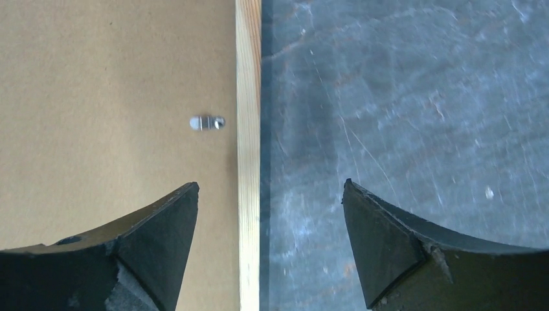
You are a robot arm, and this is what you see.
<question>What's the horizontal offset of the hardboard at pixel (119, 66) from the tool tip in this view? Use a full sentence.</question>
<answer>Measured sideways from the fingers, the position of the hardboard at pixel (119, 66) is 3.8in left.</answer>
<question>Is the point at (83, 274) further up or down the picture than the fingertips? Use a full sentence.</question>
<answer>In the picture, the point at (83, 274) appears further down.</answer>
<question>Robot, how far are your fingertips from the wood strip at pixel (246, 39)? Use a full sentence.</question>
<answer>The straight-line distance between the gripper tips and the wood strip at pixel (246, 39) is 3.7in.</answer>
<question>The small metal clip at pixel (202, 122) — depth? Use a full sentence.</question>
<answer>The small metal clip at pixel (202, 122) is at a depth of 7.4in.</answer>
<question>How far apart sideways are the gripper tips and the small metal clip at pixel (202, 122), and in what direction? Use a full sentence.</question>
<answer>To line the gripper up with the small metal clip at pixel (202, 122), it needs to move 1.8in left.</answer>
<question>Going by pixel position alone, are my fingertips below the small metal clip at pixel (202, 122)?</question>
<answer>Yes.</answer>
